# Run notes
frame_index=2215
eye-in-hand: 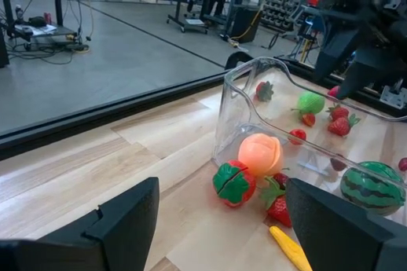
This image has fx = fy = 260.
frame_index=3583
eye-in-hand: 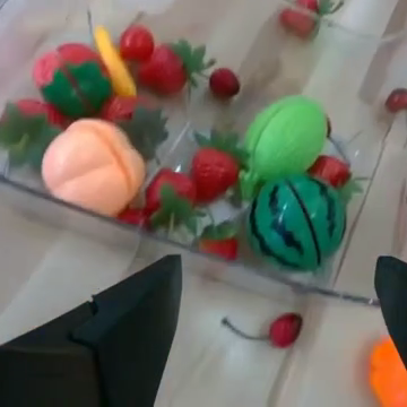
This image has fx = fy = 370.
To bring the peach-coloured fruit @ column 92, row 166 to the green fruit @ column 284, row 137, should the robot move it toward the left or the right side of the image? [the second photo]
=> Right.
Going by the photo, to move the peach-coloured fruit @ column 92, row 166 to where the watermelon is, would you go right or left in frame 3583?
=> Right.
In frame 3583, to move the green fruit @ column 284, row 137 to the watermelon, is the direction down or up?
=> Down.
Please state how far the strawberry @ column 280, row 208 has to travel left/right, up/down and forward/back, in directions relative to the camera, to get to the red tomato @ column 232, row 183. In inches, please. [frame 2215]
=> Left: 2.1 inches, up: 1.1 inches, back: 0.4 inches.
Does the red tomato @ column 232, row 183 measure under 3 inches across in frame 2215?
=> Yes.
